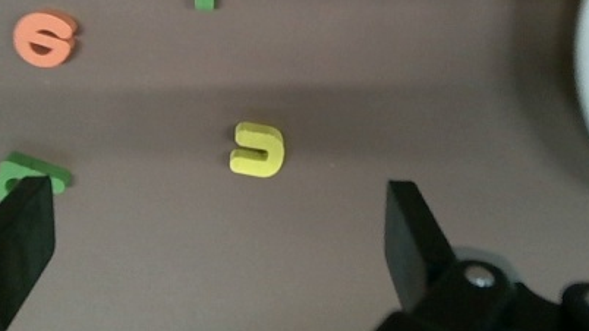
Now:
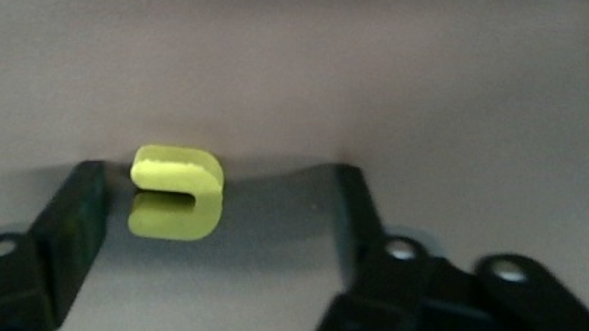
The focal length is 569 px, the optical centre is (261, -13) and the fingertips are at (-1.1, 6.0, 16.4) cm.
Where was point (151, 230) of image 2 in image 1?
[242, 169]
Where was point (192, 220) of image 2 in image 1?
[265, 165]
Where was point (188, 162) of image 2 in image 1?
[267, 133]
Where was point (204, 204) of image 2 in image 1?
[273, 157]
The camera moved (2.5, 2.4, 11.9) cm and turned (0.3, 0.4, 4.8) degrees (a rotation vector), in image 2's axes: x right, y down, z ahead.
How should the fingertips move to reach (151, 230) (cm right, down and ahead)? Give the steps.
In image 1: (242, 169)
Lens distortion: small
Without the rotation = (242, 169) rotated by (-0.3, -0.4, -4.8) degrees = (253, 173)
Shift in x = 253 - 151 = 102 px
Pixels from centre = 253 - 261 = -8 px
Depth = (focal length * move right - pixels from centre * move ahead) / shift = (569 * 2.5 - (-8) * 11.9) / 102 = (1422.5 - (-95.2)) / 102 = 1517.7 / 102 = 14.9 cm
Right of the camera = (x - centre x) * depth / focal length = (151 - 261) * 14.9 / 569 = -2.9 cm
Down from the camera = (y - centre y) * depth / focal length = (230 - (-13)) * 14.9 / 569 = 6.4 cm
From the fingertips = (right, down, depth) - fingertips = (-2.9, 6.4, 14.9) - (-1.1, 6.0, 16.4) = (-1.8, 0.4, -1.5) cm
Between the fingers? yes
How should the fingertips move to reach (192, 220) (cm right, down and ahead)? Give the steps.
In image 1: (265, 165)
Lens distortion: small
Without the rotation = (265, 165) rotated by (-0.3, -0.4, -4.8) degrees = (276, 167)
Shift in x = 276 - 192 = 84 px
Pixels from centre = 276 - 261 = 15 px
Depth = (focal length * move right - pixels from centre * move ahead) / shift = (569 * 2.5 - 15 * 11.9) / 84 = (1422.5 - 178.5) / 84 = 1244 / 84 = 14.8 cm
Right of the camera = (x - centre x) * depth / focal length = (192 - 261) * 14.8 / 569 = -1.8 cm
Down from the camera = (y - centre y) * depth / focal length = (220 - (-13)) * 14.8 / 569 = 6.1 cm
From the fingertips = (right, down, depth) - fingertips = (-1.8, 6.1, 14.8) - (-1.1, 6.0, 16.4) = (-0.7, 0.1, -1.6) cm
Between the fingers? yes
